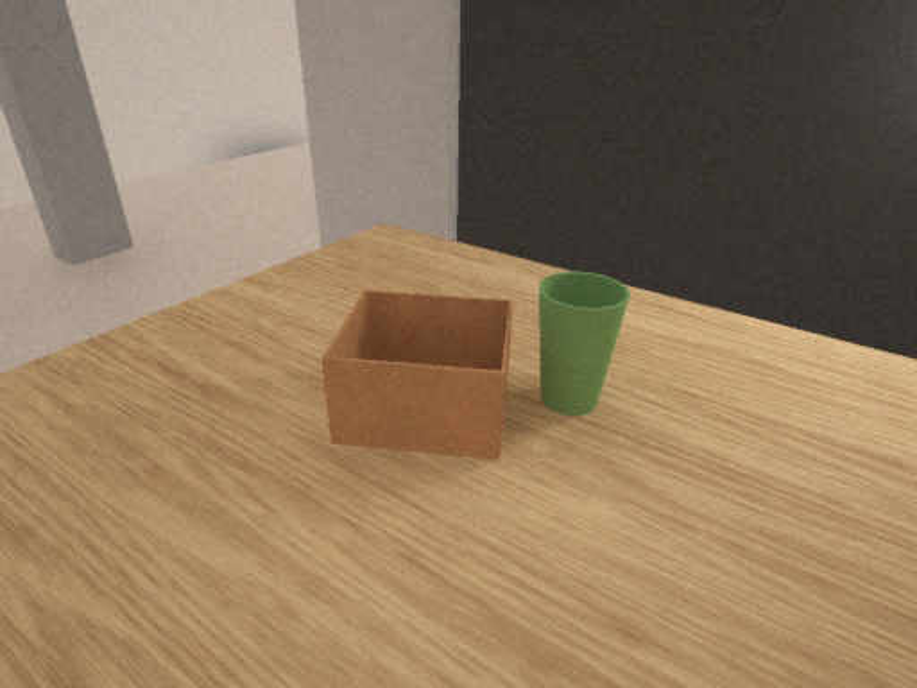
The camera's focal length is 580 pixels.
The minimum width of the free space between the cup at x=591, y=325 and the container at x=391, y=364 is 2.4 cm.
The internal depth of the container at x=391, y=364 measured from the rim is 7.9 cm.
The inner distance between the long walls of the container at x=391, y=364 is 11.7 cm.
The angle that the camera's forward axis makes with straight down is 60 degrees.
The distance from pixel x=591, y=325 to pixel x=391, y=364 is 16.0 cm.
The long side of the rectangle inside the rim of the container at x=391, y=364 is 13.2 cm.
